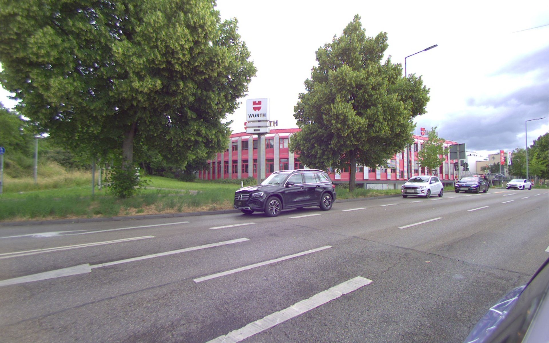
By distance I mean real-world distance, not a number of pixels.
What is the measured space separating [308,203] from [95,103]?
842 cm

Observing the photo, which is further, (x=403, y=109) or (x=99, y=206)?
(x=403, y=109)

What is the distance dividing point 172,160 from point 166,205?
3440 mm

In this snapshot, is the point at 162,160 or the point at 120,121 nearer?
the point at 120,121

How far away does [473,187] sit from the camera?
24.6 metres

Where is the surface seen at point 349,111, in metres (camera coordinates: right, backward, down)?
(4.40, -15.91, -3.04)

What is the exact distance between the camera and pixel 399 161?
4273 cm

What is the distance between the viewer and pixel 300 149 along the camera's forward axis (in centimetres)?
2142

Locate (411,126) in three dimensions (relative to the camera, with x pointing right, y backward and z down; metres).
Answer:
(10.58, -21.34, -3.03)

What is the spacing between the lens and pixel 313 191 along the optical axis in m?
11.3

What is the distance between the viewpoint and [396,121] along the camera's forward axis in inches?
689

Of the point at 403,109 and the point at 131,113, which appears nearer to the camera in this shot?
the point at 131,113

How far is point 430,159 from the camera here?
28.5m

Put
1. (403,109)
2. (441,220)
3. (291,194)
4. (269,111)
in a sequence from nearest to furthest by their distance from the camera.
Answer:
(441,220) < (291,194) < (403,109) < (269,111)

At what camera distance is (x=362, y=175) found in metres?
39.8

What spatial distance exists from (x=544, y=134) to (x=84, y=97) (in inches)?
3044

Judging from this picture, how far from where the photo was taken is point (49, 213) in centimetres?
977

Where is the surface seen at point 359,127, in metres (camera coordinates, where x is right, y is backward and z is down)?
(5.35, -17.18, -2.38)

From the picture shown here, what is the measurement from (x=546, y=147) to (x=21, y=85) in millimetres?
78597

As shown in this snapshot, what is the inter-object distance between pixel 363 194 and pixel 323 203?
8.07 meters

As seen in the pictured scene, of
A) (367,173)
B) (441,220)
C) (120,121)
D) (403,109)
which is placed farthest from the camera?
(367,173)

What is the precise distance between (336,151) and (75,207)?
48.9 feet

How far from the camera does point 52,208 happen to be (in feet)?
32.7
